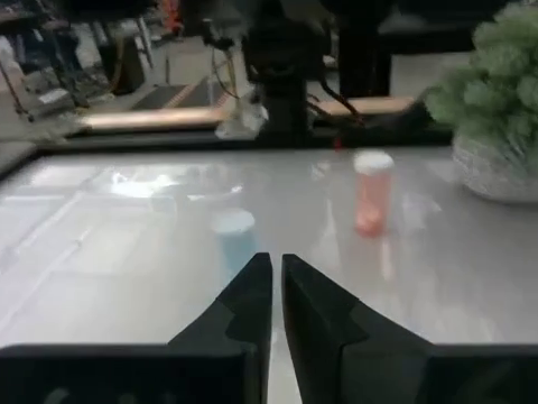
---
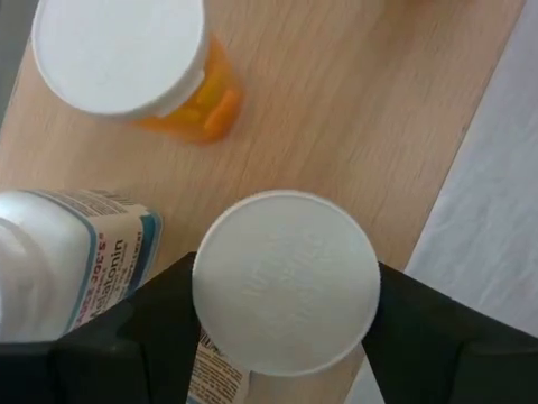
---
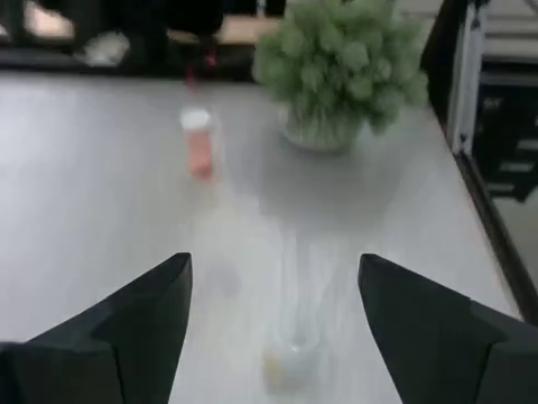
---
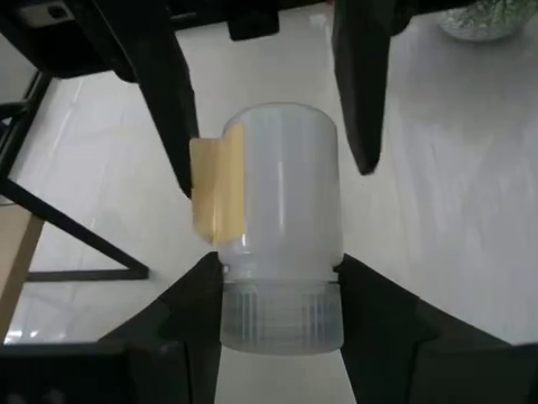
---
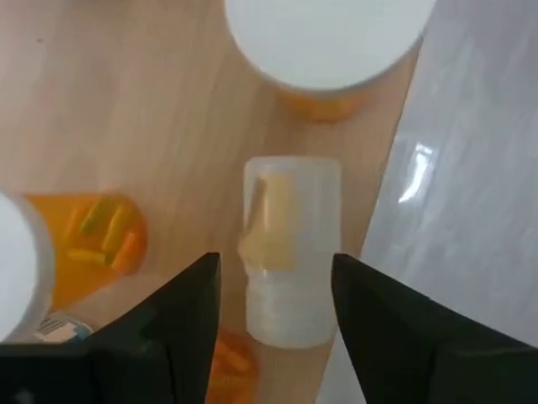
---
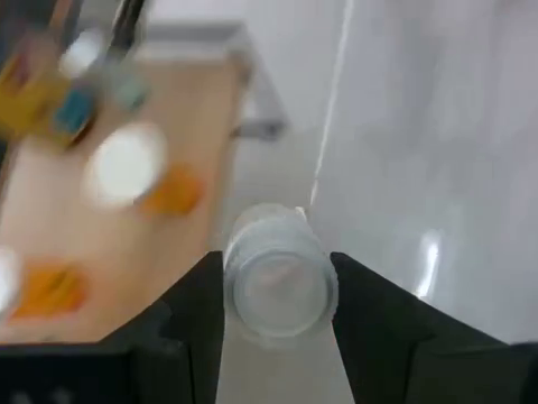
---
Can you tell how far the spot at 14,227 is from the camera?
Maybe 283 mm.
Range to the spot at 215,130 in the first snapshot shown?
512 mm from the camera.
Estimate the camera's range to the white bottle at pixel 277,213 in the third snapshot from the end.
About 82 mm from the camera.
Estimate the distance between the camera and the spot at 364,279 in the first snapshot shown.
I'd say 253 mm.
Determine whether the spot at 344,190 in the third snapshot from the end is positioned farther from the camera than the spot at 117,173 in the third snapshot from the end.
no
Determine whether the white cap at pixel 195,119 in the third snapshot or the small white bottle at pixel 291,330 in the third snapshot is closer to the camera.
The small white bottle is nearer.
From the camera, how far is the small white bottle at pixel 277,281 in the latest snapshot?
It's 88 mm away.
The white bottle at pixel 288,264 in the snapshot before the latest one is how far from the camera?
About 130 mm.
